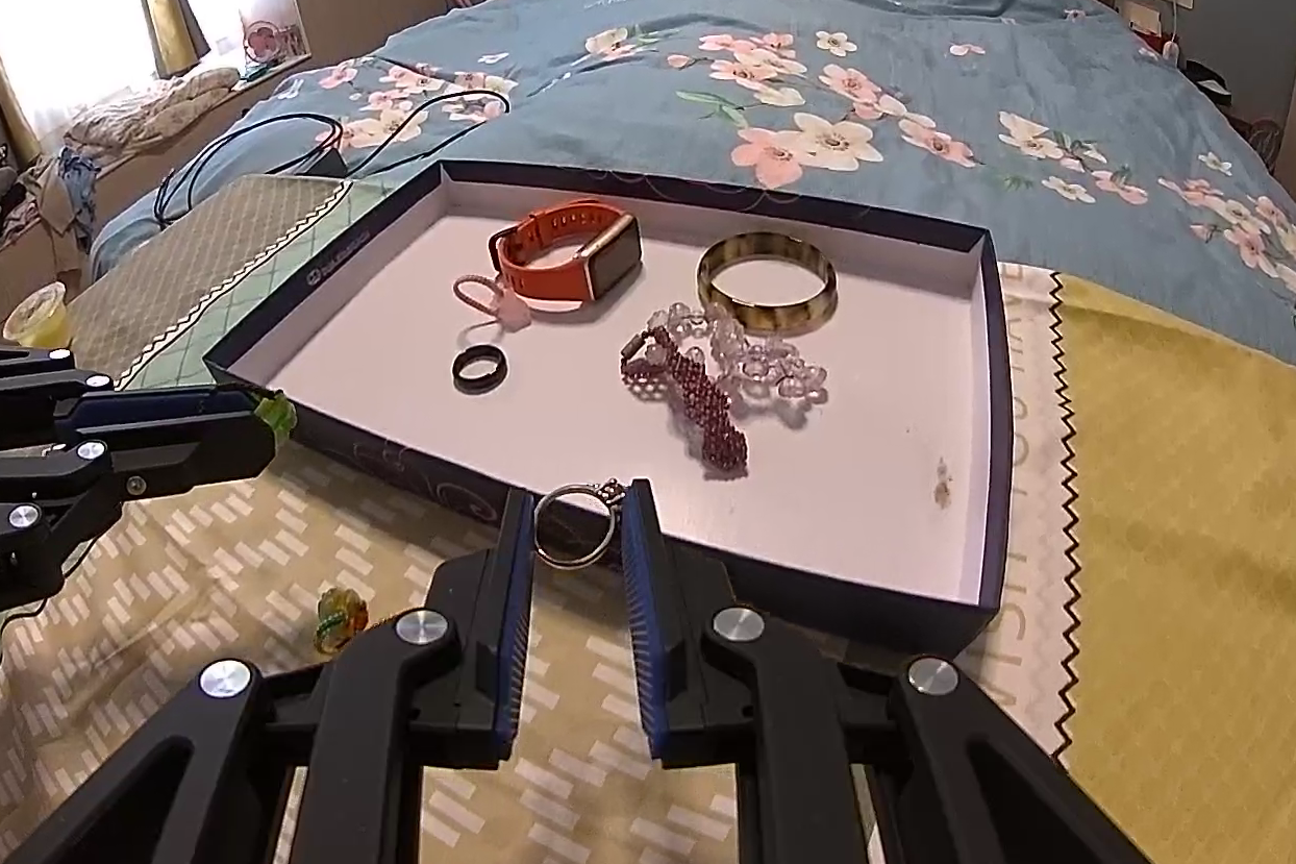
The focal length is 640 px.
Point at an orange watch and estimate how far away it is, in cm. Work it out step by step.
Location: (561, 284)
Endpoints: (502, 277), (638, 232)
Span in the image = sqrt((638 - 502)^2 + (277 - 232)^2) = 143 px
True span: about 6.5 cm
Distance = focal length * true span / span in the image = 640 * 6.5 / 143 = 29.1 cm
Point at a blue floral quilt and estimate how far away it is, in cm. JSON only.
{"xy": [908, 63], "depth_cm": 74.9}
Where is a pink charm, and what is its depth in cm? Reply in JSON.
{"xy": [508, 307], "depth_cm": 28.1}
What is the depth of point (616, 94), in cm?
60.5
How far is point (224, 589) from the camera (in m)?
0.192
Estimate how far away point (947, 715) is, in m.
0.058
